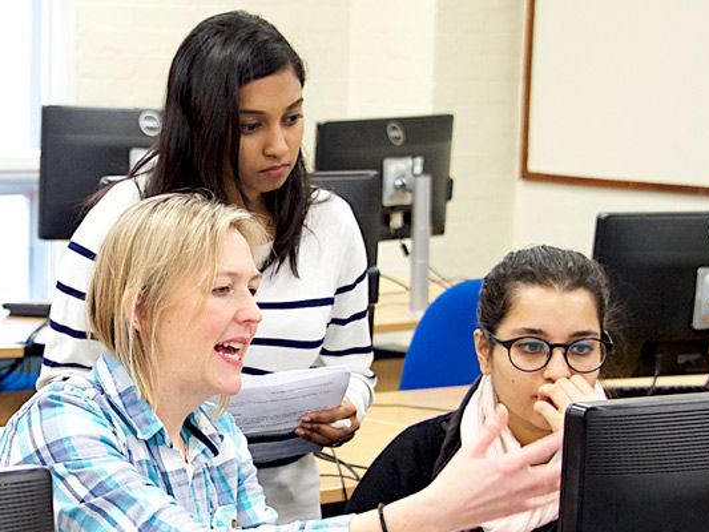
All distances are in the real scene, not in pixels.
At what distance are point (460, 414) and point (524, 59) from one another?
4.09 m

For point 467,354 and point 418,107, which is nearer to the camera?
point 467,354

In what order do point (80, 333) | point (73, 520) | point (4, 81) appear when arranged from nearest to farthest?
point (73, 520), point (80, 333), point (4, 81)

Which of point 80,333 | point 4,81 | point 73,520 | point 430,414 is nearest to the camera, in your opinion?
point 73,520

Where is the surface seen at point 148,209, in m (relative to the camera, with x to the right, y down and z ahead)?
(-0.20, -0.06, 1.77)

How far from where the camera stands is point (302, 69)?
245 centimetres

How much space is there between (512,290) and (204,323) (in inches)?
29.6

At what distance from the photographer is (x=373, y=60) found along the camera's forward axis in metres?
6.37

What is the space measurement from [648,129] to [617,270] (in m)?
2.79

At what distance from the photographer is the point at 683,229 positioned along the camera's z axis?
3.18 m

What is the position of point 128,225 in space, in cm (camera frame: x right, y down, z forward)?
(-22, -4, 176)

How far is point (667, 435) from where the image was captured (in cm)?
156

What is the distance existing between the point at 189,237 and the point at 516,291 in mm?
754

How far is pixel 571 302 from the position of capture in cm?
238

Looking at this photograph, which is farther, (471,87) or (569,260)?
(471,87)

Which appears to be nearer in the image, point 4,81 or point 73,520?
point 73,520

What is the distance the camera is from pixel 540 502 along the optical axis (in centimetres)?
171

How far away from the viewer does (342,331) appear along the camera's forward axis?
2.52 metres

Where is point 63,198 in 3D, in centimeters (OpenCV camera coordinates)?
(-63, -15, 381)

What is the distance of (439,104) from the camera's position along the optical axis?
6.15 m

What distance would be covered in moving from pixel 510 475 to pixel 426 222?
109 inches

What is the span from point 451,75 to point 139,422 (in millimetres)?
4544

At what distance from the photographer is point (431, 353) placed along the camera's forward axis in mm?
3563
